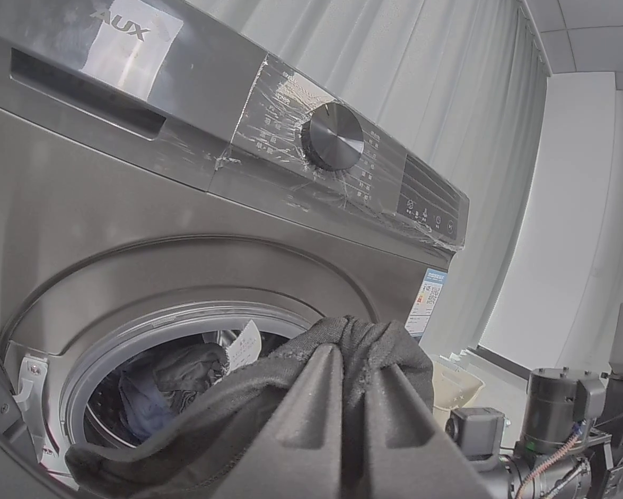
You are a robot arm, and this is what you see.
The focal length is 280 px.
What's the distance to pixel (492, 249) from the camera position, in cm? 179.5 centimeters
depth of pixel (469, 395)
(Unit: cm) 84.1 centimeters
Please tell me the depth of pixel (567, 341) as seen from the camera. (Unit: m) 1.638 meters
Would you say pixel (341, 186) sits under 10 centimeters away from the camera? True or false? false
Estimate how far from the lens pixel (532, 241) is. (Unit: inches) 76.4 inches
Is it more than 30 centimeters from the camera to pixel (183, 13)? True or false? false
